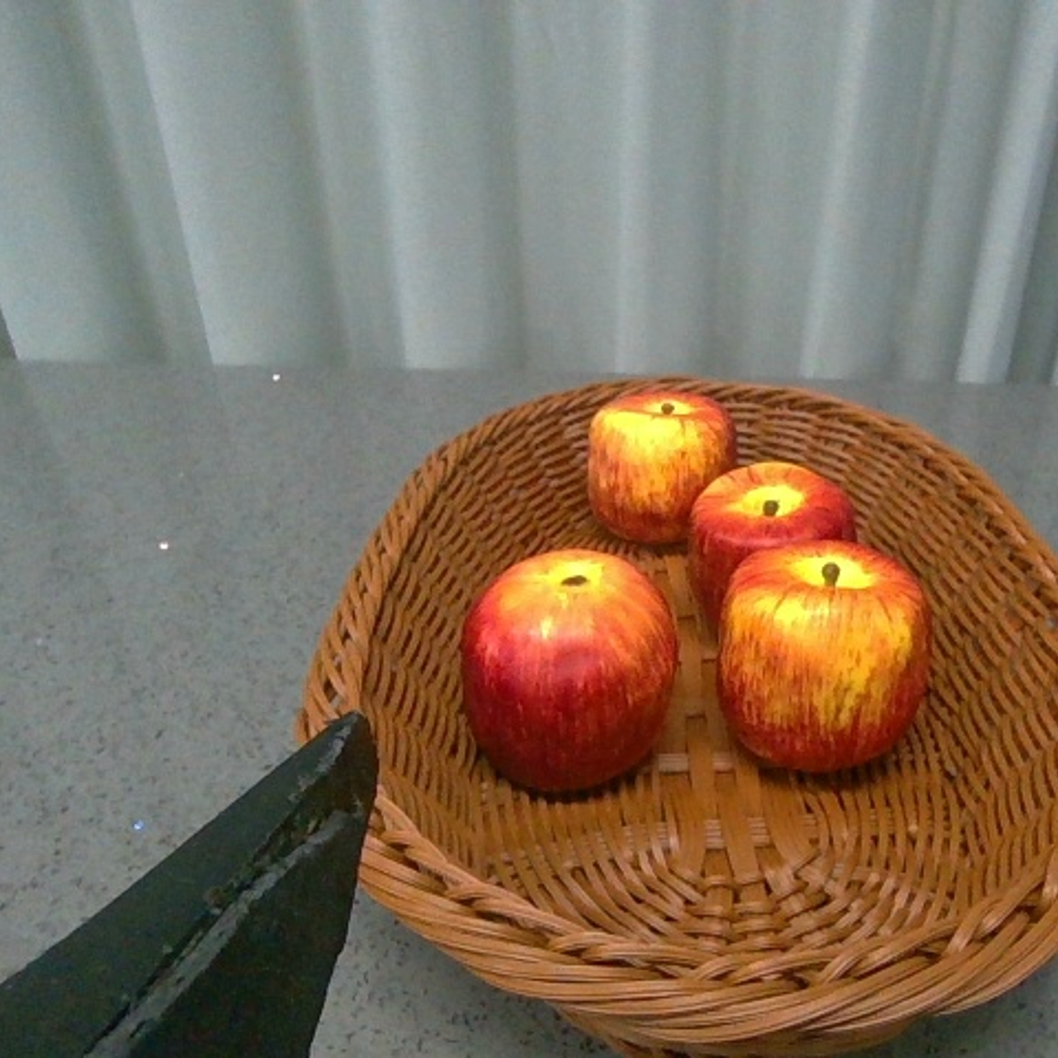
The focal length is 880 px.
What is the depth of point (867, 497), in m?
0.413
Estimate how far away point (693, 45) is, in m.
0.585
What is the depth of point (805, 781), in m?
0.290
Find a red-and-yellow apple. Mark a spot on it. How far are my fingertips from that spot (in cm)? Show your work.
Where the fingertips would meet: pixel (727, 727), depth ≈ 10.2 cm
Red-and-yellow apple: pixel (569, 649), depth ≈ 25.4 cm
Forward = object depth - fingertip depth = 25.4 - 10.2 = 15.2 cm
Right of the fingertips ≈ -3.2 cm
Down from the fingertips ≈ 1.0 cm
Total distance = sqrt(forward^2 + right^2 + down^2) = sqrt(15.2^2 + (-3.2)^2 + 1.0^2) = 15.6 cm
